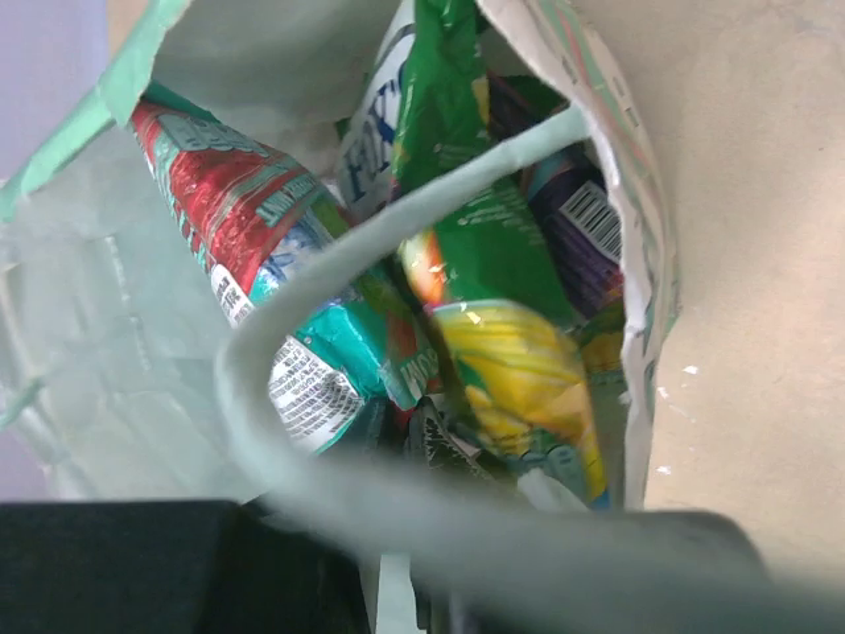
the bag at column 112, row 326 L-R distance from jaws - left 11.5 centimetres
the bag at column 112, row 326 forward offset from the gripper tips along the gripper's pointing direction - 5.1 centimetres
